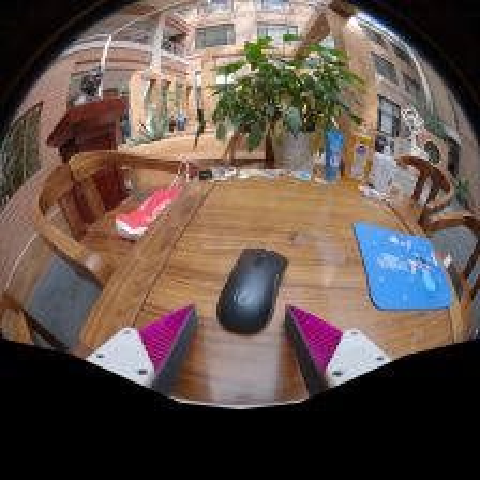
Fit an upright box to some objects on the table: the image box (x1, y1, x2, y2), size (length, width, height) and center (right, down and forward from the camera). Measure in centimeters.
- black computer mouse: [216, 249, 287, 334]; [10.3, 5.7, 3.3]; [1.5, 5.6, 20.9] cm

